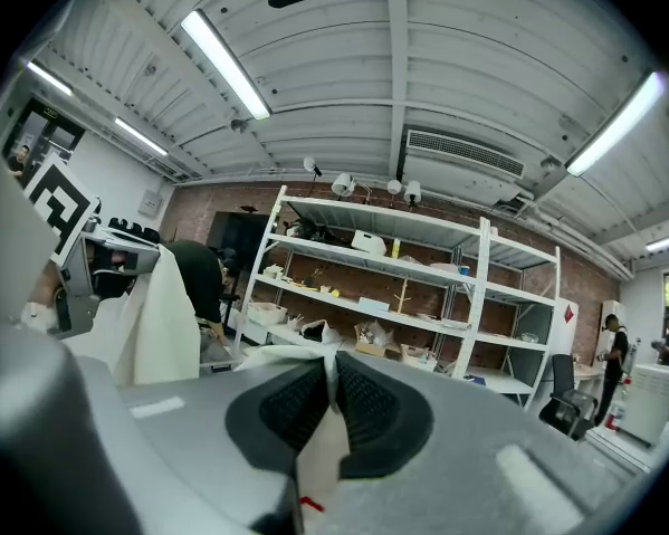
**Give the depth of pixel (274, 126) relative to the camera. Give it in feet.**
5.7 ft

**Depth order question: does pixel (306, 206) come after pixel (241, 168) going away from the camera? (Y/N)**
N

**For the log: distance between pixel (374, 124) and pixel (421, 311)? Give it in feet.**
6.9 ft

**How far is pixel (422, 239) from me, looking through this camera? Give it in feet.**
5.6 ft

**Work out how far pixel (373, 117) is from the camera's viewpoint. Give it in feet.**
4.5 ft

